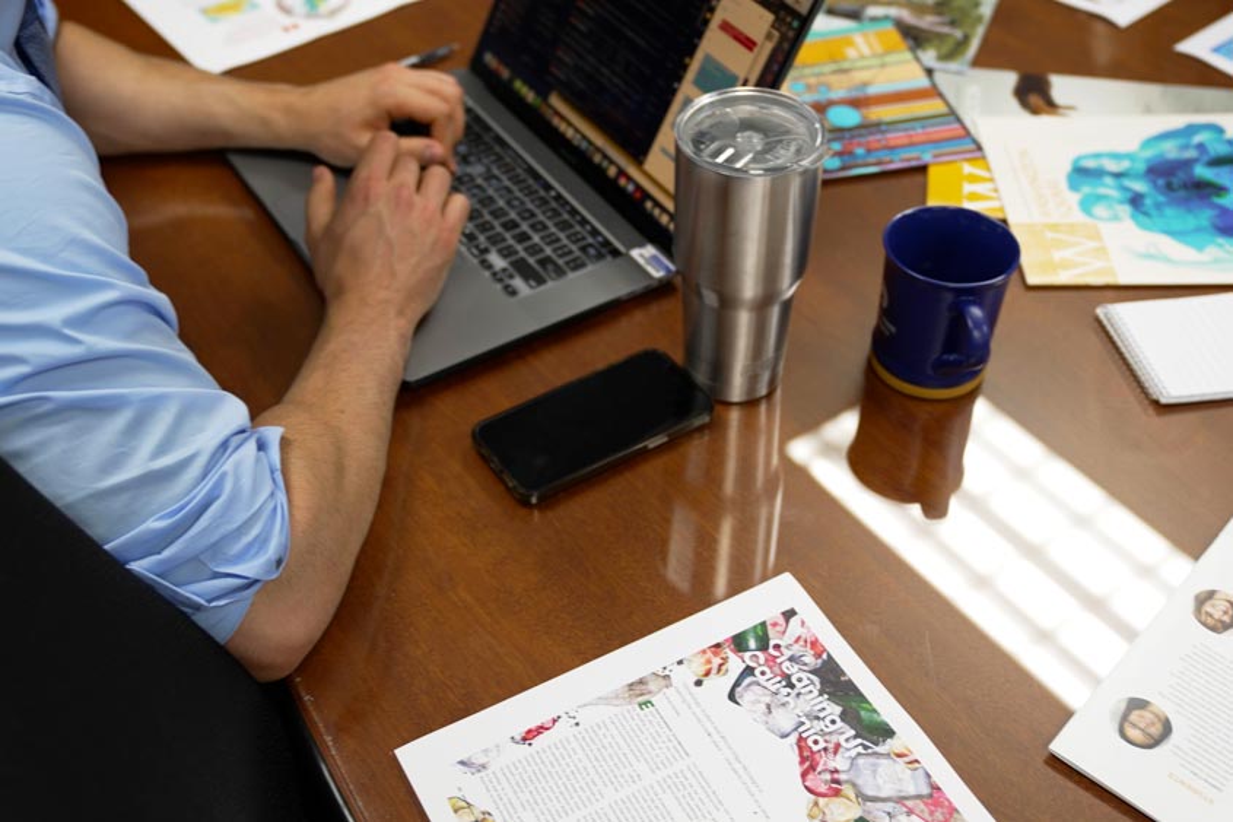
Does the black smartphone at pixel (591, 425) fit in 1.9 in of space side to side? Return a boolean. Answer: false
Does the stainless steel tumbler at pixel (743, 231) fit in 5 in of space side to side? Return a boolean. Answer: true
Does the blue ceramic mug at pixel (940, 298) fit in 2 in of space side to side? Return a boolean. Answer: false
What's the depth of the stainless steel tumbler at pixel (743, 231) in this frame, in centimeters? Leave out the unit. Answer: 120.0
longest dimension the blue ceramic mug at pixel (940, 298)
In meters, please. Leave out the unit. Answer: 0.129
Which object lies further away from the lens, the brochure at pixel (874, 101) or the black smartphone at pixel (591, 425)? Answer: brochure
